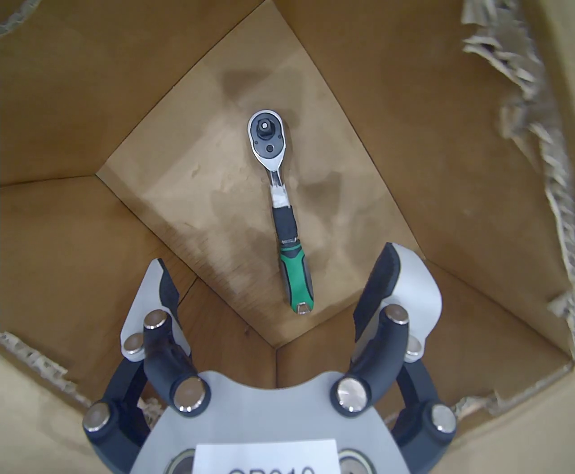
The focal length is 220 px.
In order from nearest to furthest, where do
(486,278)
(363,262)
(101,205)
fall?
(486,278), (101,205), (363,262)

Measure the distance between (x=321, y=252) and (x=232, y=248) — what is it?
0.096 metres

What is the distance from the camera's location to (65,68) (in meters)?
0.091

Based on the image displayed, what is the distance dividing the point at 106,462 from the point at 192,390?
34 mm

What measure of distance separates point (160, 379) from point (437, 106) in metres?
0.154

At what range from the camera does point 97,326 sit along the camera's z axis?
12.9 centimetres

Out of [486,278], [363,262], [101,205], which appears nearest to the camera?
[486,278]

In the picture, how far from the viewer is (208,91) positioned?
0.603 feet

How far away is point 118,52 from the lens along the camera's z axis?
0.107m

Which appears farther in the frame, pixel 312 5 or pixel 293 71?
pixel 293 71

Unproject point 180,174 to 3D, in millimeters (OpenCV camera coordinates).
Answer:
(-99, -60, 207)

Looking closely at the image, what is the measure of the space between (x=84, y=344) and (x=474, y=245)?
0.819 ft

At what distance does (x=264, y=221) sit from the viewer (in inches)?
8.89

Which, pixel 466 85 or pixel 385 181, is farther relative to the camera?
pixel 385 181

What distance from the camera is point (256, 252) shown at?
237 millimetres

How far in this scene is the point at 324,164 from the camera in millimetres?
209

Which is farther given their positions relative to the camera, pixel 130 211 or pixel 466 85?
pixel 130 211

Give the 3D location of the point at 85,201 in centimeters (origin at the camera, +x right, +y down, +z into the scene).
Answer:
(-16.4, -3.1, 17.3)

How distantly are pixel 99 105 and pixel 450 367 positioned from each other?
30.3 cm

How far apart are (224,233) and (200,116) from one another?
11.3 centimetres

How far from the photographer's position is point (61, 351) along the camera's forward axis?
0.347 ft

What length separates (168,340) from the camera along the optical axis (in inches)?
2.90

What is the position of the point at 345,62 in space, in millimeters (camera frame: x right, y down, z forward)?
(42, -118, 138)
